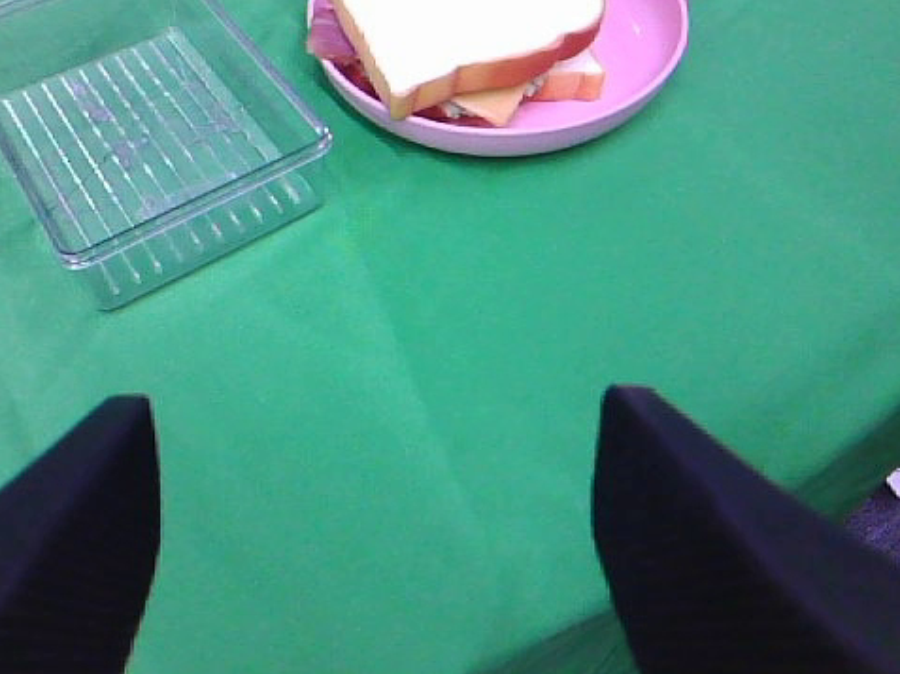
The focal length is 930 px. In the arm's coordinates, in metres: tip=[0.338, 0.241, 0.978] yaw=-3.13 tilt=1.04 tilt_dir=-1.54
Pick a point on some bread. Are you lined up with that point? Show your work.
Bread: at (470, 12)
Where the gripper would land if lowered vertically: below the image
Offset right in the image ~ 0.051 m
Offset up in the image ~ 0.335 m
Image right, in the arm's axes = (cos(yaw), sin(yaw)) = (cos(-3.13), sin(-3.13)) = (-1.000, -0.012)
Image up, in the arm's axes = (-sin(yaw), cos(yaw)) = (0.012, -1.000)
Move = offset right * image right + offset up * image up = 0.051 * (-1.000, -0.012) + 0.335 * (0.012, -1.000) = (-0.047, -0.336) m
Goal = tip + move = (0.338, 0.241) + (-0.047, -0.336) = (0.291, -0.095) m
Length of the move = sqrt((-0.047)**2 + (-0.336)**2) = 0.339 m
Lined up (within 0.02 m)? 0.339 >= 0.02, so no
